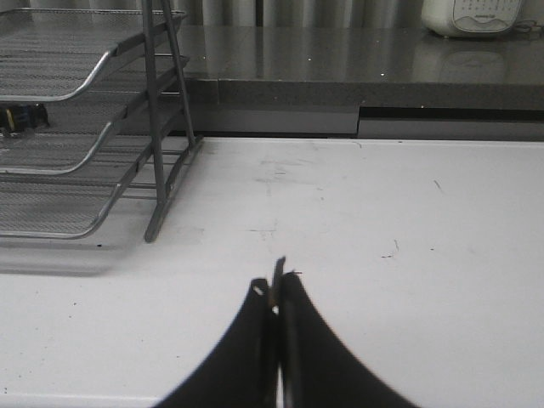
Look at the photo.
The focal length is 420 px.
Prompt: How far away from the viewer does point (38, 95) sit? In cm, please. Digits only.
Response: 34.7

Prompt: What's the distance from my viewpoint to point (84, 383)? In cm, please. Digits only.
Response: 29.1

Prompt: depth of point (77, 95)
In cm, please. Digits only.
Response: 34.4

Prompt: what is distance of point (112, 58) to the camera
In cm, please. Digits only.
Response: 37.0

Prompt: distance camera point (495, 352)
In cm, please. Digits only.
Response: 31.7

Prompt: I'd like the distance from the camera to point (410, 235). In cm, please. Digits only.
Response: 45.1

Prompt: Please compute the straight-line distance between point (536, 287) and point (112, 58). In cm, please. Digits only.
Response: 43.0

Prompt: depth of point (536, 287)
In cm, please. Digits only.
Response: 38.0

